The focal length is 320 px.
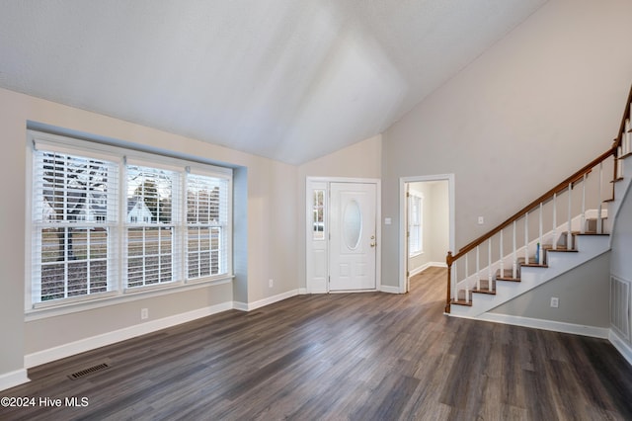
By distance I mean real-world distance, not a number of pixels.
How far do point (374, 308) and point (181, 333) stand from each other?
2.75 m

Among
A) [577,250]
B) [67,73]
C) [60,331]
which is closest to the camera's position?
[67,73]

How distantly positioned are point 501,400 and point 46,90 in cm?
443

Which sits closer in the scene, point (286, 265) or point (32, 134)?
point (32, 134)

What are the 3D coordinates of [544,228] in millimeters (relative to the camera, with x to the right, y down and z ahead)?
(3339, 267, 4625)

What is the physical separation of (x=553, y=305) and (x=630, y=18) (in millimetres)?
3978

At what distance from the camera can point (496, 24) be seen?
4.57m

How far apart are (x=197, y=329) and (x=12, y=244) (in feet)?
6.74

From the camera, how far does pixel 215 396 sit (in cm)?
241

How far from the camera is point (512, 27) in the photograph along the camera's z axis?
15.9 feet

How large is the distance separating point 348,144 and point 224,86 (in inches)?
121

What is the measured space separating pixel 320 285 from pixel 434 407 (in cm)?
374

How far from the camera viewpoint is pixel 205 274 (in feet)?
14.9

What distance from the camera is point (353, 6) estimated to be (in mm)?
3156

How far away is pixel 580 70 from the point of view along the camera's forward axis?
450 centimetres

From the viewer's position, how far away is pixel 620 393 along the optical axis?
8.09 ft

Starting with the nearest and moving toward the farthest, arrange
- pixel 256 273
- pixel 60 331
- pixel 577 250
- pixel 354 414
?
pixel 354 414, pixel 60 331, pixel 577 250, pixel 256 273

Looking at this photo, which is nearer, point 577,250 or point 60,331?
point 60,331

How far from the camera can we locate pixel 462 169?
5285mm

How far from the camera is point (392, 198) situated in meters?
5.98

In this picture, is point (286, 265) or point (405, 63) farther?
point (286, 265)

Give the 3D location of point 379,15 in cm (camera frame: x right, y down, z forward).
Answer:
(68, -210, 340)

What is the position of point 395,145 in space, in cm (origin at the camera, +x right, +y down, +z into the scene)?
(150, -122, 598)
